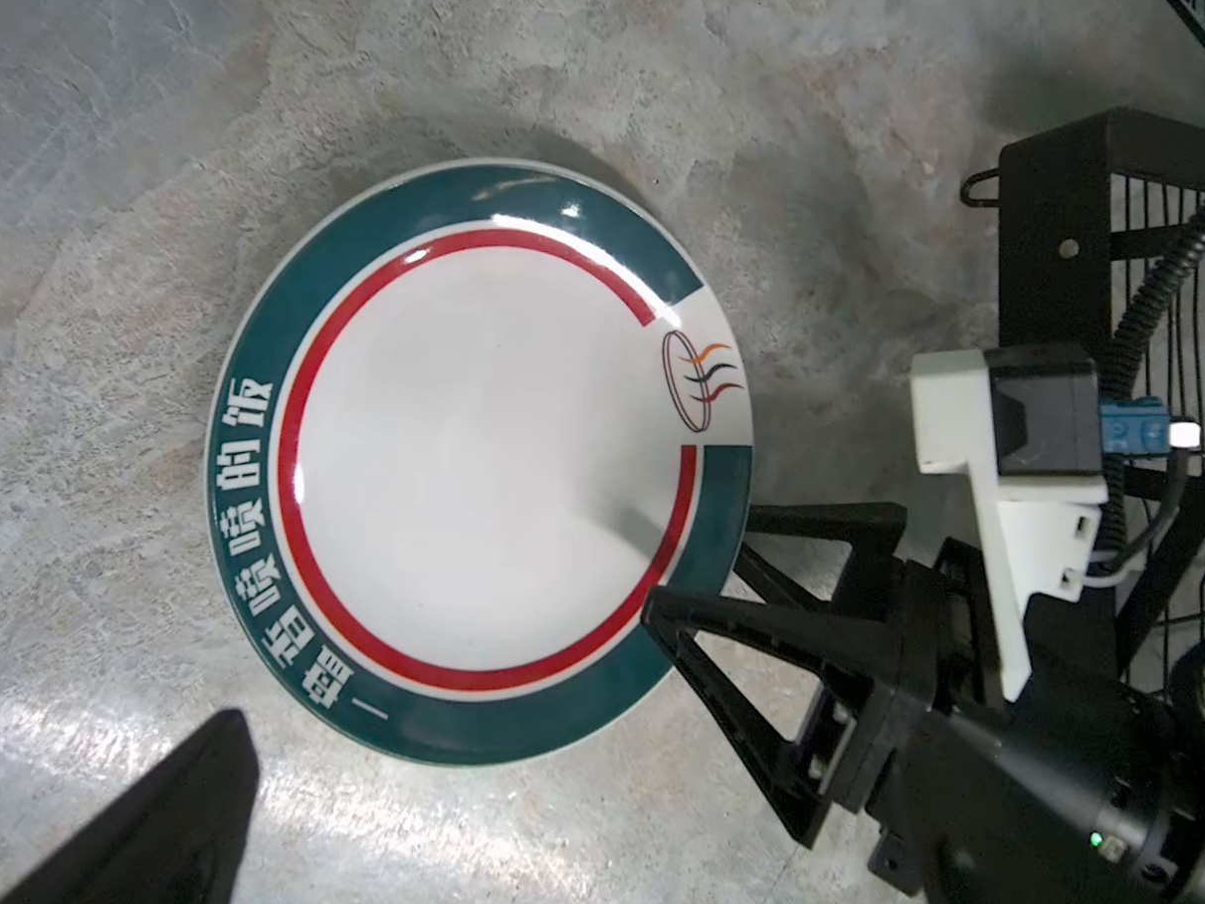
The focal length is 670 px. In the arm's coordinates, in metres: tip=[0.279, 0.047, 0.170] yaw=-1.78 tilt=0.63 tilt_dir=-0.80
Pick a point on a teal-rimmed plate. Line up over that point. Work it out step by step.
Teal-rimmed plate: pixel (482, 467)
Going straight down, the gripper lands at: (409, 522)
Offset right in the image ≈ 0.027 m
Offset up in the image ≈ 0.018 m
Image right, in the arm's axes = (cos(yaw), sin(yaw)) = (cos(-1.78), sin(-1.78)) = (-0.208, -0.978)
Image up, in the arm's axes = (-sin(yaw), cos(yaw)) = (0.978, -0.208)
Move = offset right × image right + offset up × image up = 0.027 × (-0.208, -0.978) + 0.018 × (0.978, -0.208) = (0.012, -0.030) m
New position = tip + move = (0.279, 0.047) + (0.012, -0.030) = (0.291, 0.017) m
Distance to move = √(0.012² + (-0.030)²) = 0.032 m
Lined up before moving (within 0.02 m)? 0.032 ≥ 0.02, so no
